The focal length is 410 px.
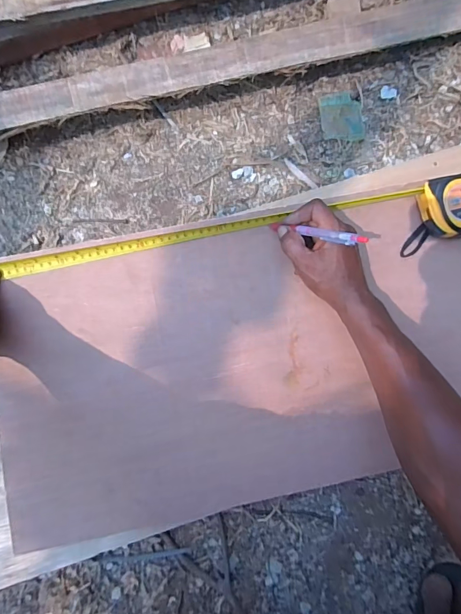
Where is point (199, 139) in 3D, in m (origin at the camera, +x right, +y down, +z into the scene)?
(-0.046, -0.245, 0.569)

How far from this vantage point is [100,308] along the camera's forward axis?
504mm

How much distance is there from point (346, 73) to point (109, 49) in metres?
0.359

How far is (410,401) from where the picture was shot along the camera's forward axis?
1.267 feet

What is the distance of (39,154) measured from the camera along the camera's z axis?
0.573 m

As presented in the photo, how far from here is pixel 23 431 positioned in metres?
0.497

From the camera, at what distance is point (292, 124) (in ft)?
1.869

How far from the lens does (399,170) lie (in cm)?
52.2

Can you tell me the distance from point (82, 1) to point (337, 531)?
29.15 inches

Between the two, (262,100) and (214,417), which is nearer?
(214,417)

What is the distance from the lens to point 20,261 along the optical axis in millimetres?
498

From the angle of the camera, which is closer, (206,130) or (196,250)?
(196,250)

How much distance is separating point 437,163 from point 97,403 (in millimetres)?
532

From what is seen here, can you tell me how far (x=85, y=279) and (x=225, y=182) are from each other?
0.233 meters

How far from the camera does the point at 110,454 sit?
1.640 ft

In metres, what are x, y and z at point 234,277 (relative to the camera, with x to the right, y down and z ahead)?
(0.005, -0.039, 0.501)

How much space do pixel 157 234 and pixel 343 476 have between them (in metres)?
0.372

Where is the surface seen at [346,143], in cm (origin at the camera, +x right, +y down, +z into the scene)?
(16.9, -24.0, 57.0)

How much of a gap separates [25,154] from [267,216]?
36.7 cm

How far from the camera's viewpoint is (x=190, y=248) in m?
0.499

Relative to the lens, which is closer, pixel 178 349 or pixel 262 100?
pixel 178 349
